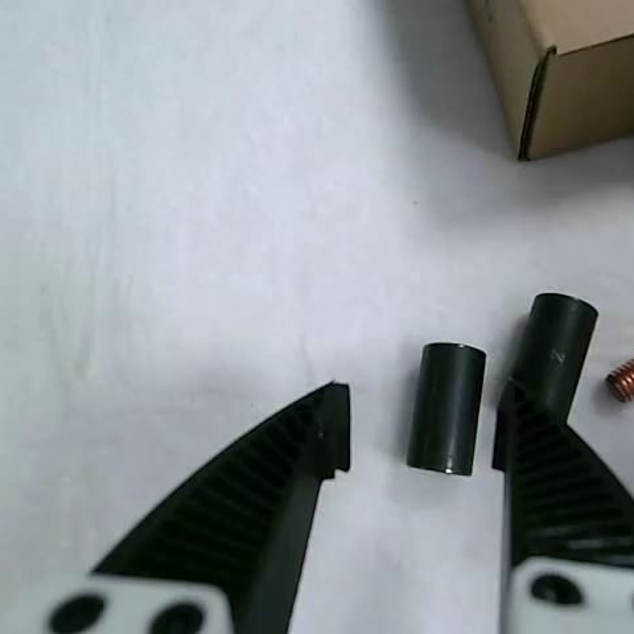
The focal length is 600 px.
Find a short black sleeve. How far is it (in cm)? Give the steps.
Location: (447, 408)
Opposite edges: (438, 472), (454, 344)
Size in the image = √((454 - 438)² + (472 - 344)²) = 129 px
Real size ≈ 3.3 cm
Depth = focal length · real size / size in the image = 600 · 3.3 / 129 = 15.3 cm
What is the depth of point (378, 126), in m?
0.194
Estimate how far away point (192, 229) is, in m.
0.192
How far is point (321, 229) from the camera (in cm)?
18.7
